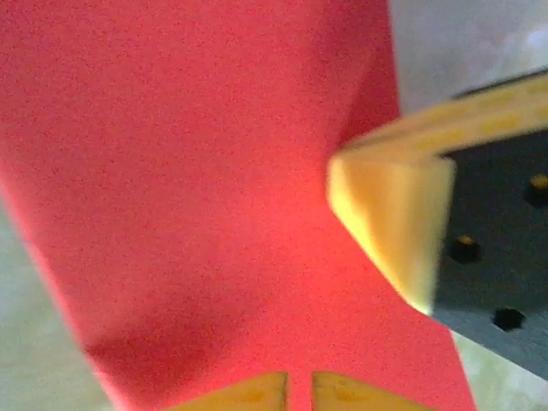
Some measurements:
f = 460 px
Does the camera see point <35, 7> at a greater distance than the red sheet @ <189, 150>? no
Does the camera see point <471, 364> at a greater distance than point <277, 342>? yes
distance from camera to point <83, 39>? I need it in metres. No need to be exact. I'd say 0.08 metres.
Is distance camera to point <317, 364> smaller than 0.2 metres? yes
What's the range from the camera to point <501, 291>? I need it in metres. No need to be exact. The depth is 0.09 metres.
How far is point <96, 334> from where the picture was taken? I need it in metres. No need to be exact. Roughly 0.09 metres from the viewpoint.
